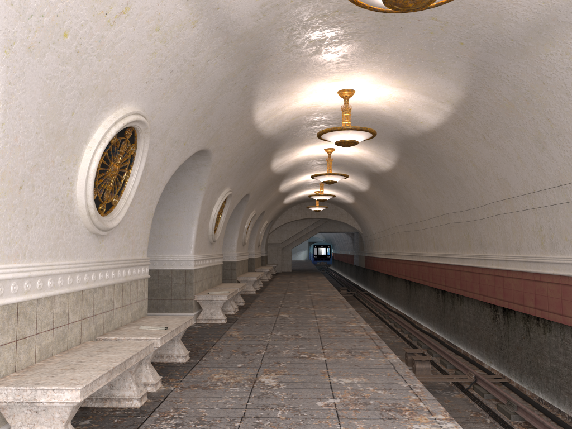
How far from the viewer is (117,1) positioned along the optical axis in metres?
3.41

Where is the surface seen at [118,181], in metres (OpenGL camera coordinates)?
(-1.65, 0.33, -4.87)

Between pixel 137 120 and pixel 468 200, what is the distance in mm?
7488

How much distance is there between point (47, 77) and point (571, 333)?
7090mm

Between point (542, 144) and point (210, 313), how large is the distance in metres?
6.01

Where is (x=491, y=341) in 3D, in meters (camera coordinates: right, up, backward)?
(4.05, -2.49, -9.74)

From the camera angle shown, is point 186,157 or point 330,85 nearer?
point 186,157

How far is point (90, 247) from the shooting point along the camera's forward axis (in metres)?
4.54

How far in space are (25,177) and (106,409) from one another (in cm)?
204

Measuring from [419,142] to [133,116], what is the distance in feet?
23.1

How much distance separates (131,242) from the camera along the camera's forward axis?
222 inches

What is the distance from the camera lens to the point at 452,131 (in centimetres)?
859

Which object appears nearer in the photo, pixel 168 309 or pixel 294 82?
pixel 294 82

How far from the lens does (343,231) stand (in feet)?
98.0

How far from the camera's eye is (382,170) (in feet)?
46.3

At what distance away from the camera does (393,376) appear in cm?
521

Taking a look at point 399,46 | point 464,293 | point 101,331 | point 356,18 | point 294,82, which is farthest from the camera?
point 464,293

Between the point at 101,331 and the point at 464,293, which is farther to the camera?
the point at 464,293

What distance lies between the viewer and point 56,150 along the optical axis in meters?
3.64

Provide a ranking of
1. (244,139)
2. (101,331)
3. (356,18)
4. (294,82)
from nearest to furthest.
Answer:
(101,331) → (356,18) → (294,82) → (244,139)

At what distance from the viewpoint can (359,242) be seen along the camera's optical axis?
30647 mm

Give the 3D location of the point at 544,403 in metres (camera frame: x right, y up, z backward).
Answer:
(3.91, -2.86, -7.49)

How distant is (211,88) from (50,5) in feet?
10.0
